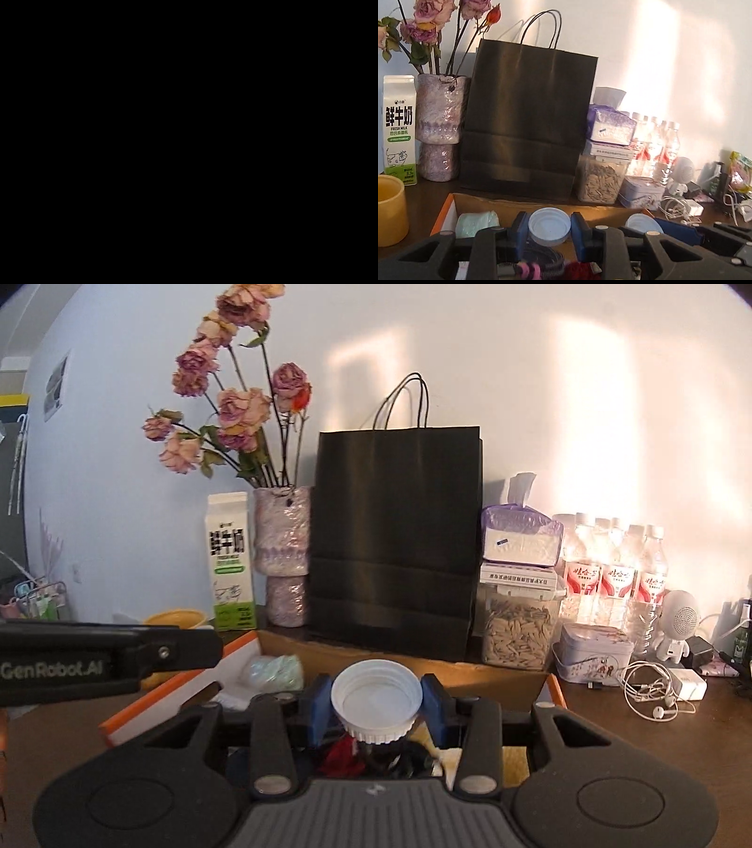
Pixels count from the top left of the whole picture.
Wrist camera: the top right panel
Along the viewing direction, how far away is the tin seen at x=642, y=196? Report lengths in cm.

53.5cm

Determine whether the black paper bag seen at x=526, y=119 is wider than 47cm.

no

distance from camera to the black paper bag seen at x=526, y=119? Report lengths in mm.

484mm

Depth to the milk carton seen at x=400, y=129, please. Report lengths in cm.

40.0cm

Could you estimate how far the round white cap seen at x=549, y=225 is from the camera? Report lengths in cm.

13.7cm

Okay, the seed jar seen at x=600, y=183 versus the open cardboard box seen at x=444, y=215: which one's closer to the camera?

the open cardboard box

